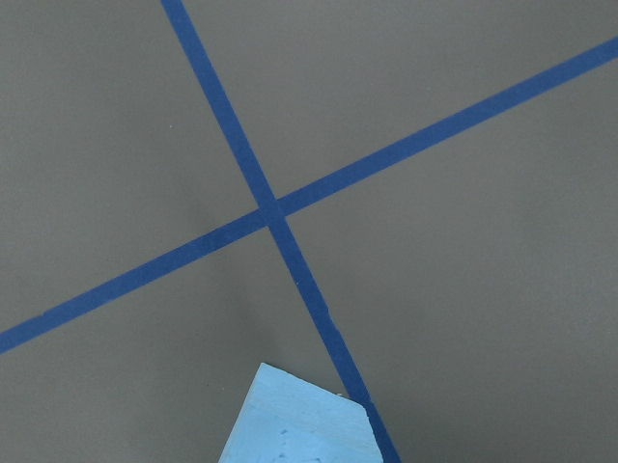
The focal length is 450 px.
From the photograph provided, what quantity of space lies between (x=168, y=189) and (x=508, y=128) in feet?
0.595

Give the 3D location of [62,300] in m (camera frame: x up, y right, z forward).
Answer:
(-0.036, -0.130, 0.237)

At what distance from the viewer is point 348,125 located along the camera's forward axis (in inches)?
9.26

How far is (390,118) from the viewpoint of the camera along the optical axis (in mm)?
235

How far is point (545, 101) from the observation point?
0.235 m

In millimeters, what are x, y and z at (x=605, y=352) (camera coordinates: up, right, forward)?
(-63, 156, 235)

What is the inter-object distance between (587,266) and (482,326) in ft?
0.209

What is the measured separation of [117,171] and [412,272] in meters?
0.164

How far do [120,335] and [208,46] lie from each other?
159 mm

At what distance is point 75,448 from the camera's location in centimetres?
23.6

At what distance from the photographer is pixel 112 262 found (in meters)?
0.236

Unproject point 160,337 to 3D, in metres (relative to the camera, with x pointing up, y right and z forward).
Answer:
(-0.055, -0.078, 0.236)

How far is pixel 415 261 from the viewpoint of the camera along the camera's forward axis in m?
0.235

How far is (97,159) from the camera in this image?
0.775 feet

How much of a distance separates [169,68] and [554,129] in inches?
8.07

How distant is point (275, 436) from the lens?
17.6cm

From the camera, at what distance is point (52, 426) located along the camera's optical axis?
9.31 inches

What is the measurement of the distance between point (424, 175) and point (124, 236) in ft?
0.529
